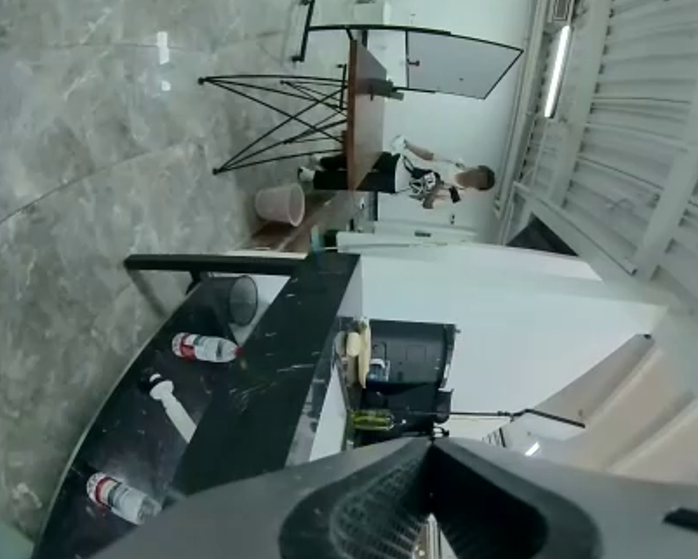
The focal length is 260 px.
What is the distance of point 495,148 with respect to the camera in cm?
374.9

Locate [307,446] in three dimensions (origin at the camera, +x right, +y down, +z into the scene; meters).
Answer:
(-0.077, 0.254, 0.371)

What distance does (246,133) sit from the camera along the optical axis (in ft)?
5.069

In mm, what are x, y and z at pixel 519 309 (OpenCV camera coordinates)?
(855, 141, 1129)

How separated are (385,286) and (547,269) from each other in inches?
54.67

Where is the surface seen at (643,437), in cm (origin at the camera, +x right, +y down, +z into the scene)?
(502.0, 282.7, 219.7)

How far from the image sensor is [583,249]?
1817 mm

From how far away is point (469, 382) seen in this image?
76.18 inches

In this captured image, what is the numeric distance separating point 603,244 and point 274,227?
2.699 meters

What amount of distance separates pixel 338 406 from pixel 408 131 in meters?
4.440

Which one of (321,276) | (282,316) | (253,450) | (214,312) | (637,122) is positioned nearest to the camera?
(253,450)

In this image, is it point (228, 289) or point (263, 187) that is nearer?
point (228, 289)

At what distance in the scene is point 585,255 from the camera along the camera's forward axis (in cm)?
177.8

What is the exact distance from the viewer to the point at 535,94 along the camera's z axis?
9.968 ft

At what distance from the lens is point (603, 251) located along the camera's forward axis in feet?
5.063

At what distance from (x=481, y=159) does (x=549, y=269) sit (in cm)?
309.4

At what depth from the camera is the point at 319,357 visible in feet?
1.456

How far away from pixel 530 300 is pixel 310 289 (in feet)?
3.561

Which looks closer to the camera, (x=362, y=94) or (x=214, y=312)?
(x=214, y=312)

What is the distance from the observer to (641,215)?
1310mm

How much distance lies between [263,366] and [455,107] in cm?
461.1

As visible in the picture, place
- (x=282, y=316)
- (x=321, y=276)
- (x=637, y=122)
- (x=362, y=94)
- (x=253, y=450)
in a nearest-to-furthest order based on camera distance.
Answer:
(x=253, y=450) < (x=282, y=316) < (x=321, y=276) < (x=362, y=94) < (x=637, y=122)

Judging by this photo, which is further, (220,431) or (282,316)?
(282,316)
